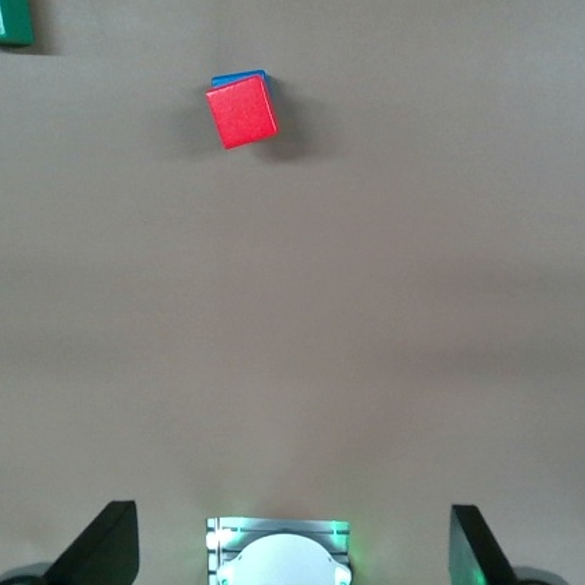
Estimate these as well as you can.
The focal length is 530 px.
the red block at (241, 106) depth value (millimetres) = 452
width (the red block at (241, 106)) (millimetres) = 50
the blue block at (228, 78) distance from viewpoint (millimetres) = 489
